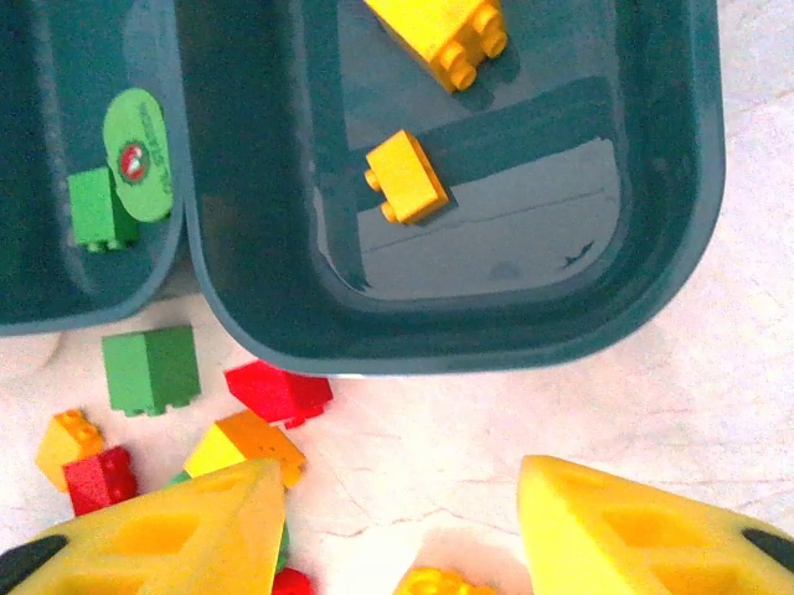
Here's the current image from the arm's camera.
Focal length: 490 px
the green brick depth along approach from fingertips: 13.1 cm.
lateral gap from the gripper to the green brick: Left: 12.0 cm.
